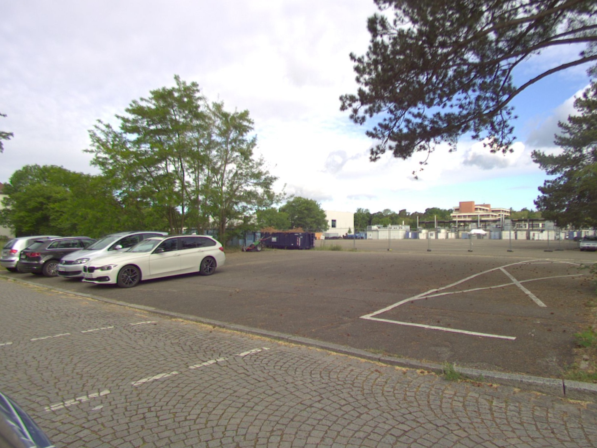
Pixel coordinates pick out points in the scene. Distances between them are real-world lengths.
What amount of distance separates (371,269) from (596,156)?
34.9m

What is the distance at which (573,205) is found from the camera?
37.3 metres

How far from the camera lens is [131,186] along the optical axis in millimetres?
21158

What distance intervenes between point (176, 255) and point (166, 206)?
8443 millimetres

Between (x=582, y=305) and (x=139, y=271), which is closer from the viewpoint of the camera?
(x=582, y=305)

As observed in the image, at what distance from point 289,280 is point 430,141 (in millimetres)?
6240

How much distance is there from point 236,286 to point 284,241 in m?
24.9

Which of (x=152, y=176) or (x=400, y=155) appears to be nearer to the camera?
(x=400, y=155)

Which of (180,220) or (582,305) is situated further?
(180,220)

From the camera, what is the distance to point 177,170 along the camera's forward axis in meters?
22.0

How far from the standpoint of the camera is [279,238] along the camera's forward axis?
1437 inches

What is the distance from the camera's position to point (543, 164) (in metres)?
40.9

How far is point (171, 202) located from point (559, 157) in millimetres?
41111

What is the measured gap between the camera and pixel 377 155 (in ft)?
37.4

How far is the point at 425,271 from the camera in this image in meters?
12.9

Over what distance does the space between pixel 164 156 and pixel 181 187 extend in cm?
330

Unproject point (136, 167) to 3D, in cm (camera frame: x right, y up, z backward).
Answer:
(-841, 287, -2044)

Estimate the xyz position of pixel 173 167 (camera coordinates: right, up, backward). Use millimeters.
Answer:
(-8190, 3636, -25804)

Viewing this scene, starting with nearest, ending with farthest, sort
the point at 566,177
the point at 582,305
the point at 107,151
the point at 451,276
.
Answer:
the point at 582,305 → the point at 451,276 → the point at 107,151 → the point at 566,177

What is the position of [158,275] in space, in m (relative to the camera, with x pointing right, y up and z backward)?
(-4.33, -1.55, -12.10)

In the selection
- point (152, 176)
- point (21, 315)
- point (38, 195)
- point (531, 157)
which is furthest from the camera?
point (38, 195)

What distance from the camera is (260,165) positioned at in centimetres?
2704

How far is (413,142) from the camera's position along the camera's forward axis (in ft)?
40.7
